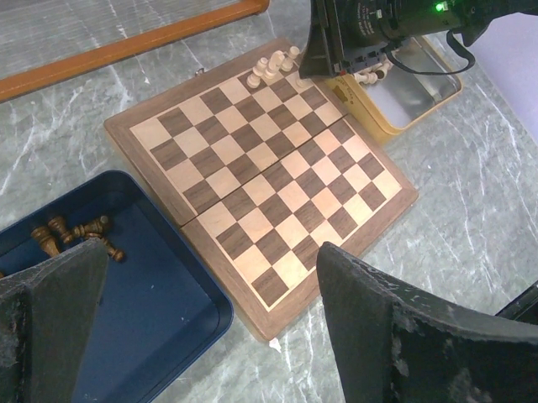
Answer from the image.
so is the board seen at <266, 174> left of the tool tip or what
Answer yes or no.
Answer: no
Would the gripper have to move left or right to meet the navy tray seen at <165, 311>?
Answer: left
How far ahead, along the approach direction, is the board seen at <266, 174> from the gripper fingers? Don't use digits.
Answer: two hundred thirteen millimetres
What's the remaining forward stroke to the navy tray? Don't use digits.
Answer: sixty-three millimetres
